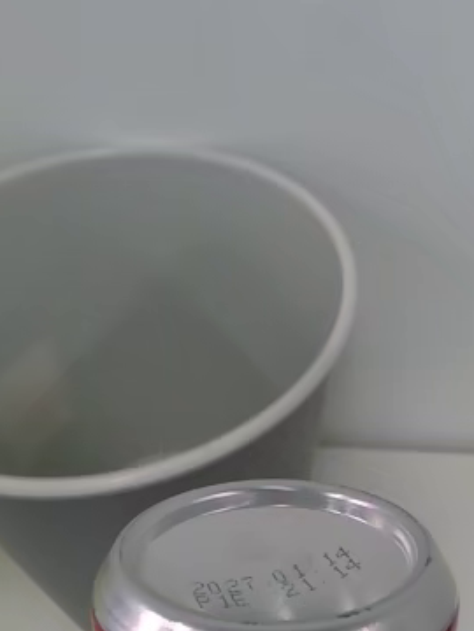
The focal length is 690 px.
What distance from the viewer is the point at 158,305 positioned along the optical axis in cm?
40.7

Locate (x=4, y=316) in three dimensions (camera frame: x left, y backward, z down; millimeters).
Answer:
(120, -365, 1)

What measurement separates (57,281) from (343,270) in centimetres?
17.6

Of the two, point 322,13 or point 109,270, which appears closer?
point 322,13

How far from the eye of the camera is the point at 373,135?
1.121ft

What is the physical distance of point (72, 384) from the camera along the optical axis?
16.18 inches

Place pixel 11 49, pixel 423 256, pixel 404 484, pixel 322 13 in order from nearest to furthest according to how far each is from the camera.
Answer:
pixel 322 13 < pixel 11 49 < pixel 423 256 < pixel 404 484

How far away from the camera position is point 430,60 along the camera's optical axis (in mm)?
314

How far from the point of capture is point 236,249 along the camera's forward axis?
365mm

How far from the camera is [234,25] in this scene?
1.038 ft

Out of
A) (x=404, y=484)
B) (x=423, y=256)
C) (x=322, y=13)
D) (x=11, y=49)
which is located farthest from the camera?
(x=404, y=484)

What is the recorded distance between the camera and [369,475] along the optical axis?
18.31 inches

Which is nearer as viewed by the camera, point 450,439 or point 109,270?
point 109,270

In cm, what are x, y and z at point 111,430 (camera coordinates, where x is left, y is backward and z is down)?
(8.0, -44.0, 7.4)

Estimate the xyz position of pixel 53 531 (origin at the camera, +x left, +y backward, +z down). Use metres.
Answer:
(0.065, -0.238, 0.076)

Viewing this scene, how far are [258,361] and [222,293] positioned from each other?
4.6cm

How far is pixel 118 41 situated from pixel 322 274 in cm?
13.9

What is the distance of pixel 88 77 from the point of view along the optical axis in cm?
34.3

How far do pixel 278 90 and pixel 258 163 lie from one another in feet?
0.13

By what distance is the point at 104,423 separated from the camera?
43.5 centimetres

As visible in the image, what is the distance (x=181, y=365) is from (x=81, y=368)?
0.06m

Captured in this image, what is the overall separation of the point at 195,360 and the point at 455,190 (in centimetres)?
17.8

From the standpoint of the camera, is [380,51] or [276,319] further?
[276,319]
